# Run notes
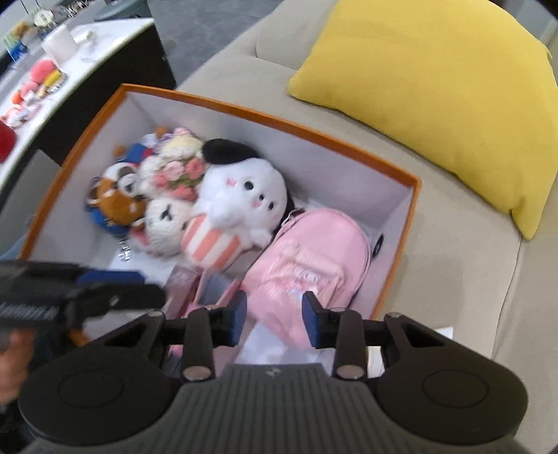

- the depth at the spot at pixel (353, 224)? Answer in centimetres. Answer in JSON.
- {"answer_cm": 20.0}
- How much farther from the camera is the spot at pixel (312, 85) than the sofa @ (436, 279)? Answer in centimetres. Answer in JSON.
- {"answer_cm": 4.7}
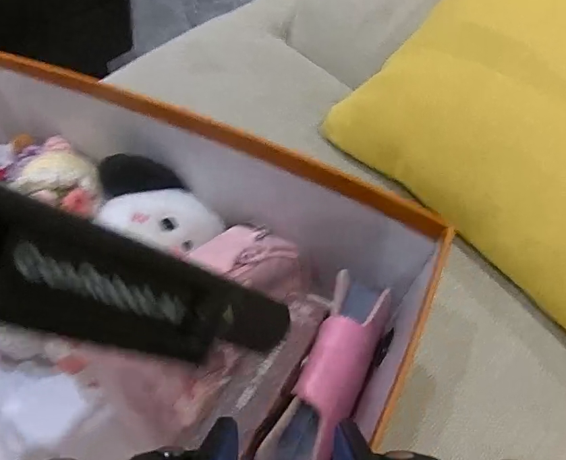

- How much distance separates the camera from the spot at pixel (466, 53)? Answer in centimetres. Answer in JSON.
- {"answer_cm": 29.4}
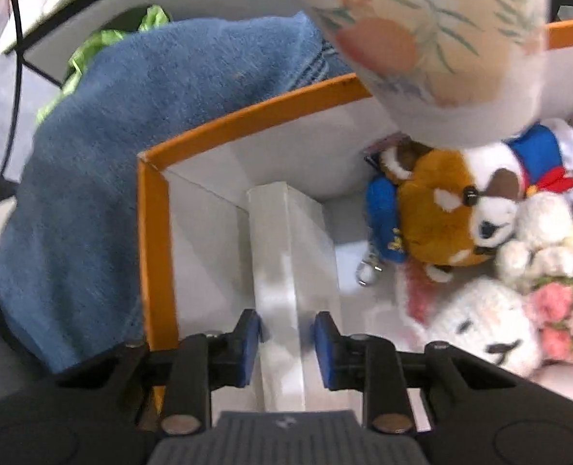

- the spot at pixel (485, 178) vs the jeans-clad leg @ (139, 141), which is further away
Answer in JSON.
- {"answer": "jeans-clad leg @ (139, 141)"}
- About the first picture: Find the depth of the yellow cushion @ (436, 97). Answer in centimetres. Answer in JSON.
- {"answer_cm": 21.3}
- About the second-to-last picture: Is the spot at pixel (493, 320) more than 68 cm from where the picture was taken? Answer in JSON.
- {"answer": false}
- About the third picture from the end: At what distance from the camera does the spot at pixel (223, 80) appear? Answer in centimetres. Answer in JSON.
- {"answer_cm": 32.8}
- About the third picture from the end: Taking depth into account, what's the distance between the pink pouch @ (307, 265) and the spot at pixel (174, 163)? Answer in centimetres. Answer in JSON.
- {"answer_cm": 12.8}
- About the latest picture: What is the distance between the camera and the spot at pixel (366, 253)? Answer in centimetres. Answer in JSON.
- {"answer_cm": 19.3}
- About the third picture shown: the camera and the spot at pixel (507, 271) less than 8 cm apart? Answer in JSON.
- {"answer": false}
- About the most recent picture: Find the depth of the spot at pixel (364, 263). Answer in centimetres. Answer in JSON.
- {"answer_cm": 19.2}
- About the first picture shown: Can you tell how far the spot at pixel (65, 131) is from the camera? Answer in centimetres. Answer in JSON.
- {"answer_cm": 45.0}
